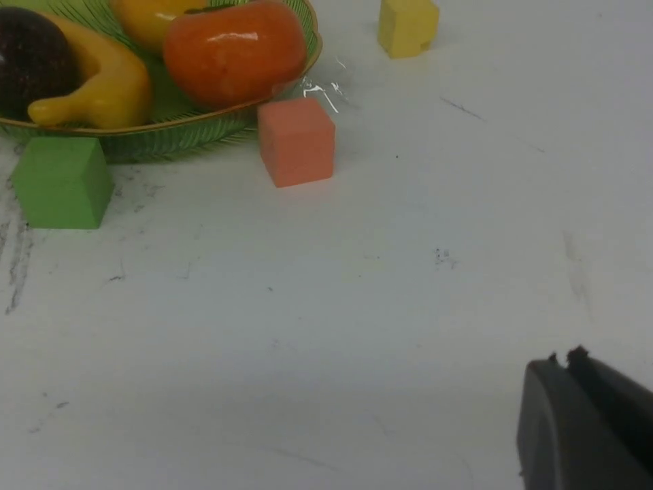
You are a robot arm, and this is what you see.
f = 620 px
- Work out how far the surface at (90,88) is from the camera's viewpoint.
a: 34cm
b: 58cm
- a
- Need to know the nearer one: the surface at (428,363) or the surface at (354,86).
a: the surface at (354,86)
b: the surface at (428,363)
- b
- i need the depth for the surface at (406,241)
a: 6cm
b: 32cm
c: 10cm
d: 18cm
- b
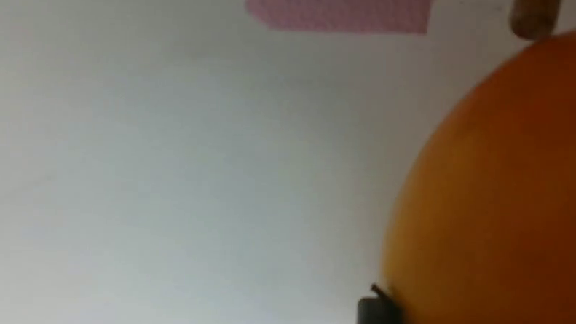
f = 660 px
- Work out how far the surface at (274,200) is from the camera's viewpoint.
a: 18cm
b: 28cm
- a
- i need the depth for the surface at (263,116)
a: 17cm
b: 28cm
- a
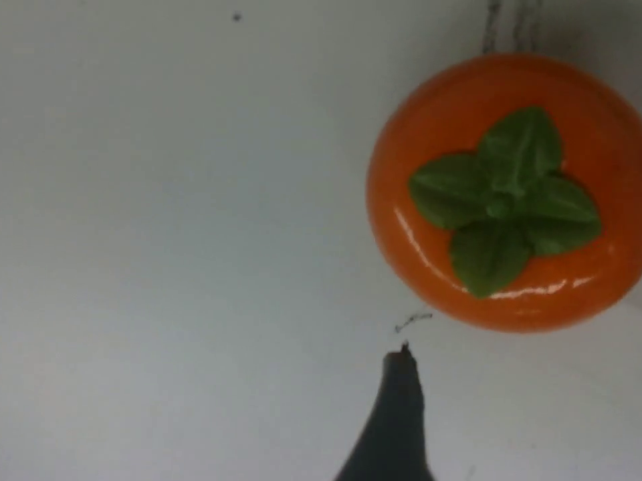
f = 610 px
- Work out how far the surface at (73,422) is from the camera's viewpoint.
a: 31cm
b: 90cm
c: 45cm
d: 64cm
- a
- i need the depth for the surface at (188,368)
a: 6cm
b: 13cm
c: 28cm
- c
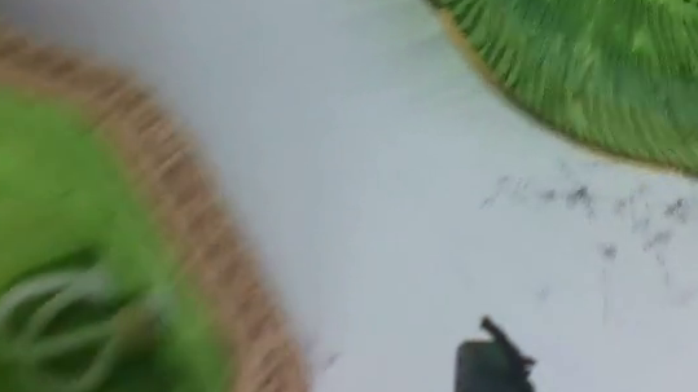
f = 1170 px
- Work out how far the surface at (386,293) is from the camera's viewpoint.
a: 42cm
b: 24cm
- a
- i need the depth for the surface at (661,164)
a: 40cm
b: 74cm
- a
